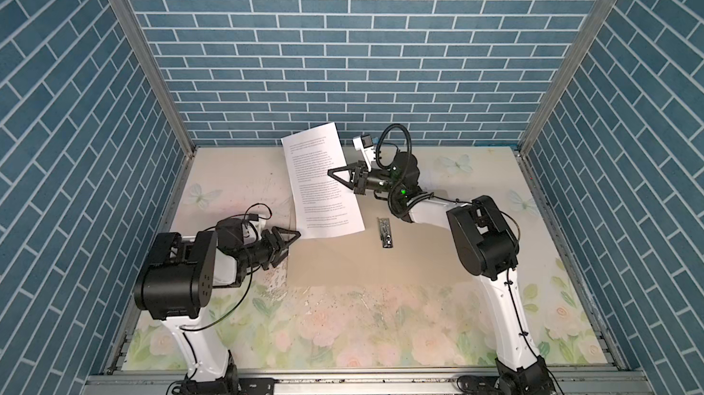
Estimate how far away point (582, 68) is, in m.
0.992
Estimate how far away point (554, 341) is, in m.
0.836
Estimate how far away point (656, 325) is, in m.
0.750
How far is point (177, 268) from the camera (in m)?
0.524
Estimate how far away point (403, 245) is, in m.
0.986
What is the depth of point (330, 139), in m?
0.898
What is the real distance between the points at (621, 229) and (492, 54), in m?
0.561
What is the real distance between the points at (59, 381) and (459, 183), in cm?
111.3
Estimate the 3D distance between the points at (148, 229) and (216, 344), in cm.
54.5
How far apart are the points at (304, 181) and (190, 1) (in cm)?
54.1
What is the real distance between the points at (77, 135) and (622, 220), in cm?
125.3
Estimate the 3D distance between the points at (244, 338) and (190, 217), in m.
0.412
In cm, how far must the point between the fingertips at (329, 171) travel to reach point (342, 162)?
4.3
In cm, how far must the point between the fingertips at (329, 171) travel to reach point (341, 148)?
7.1
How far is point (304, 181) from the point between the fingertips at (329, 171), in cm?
9.0
